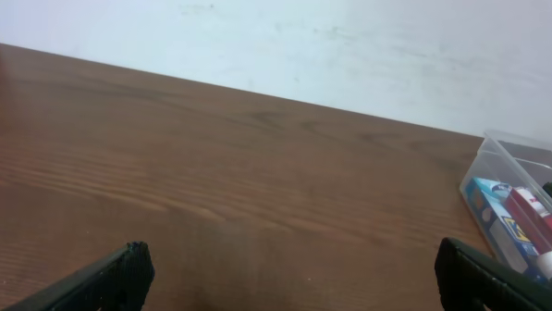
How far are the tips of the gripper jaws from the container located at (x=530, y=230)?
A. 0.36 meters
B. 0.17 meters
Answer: A
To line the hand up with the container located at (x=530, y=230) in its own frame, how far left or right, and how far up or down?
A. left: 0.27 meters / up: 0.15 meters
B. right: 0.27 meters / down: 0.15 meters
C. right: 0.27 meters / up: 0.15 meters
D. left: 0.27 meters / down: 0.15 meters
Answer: B
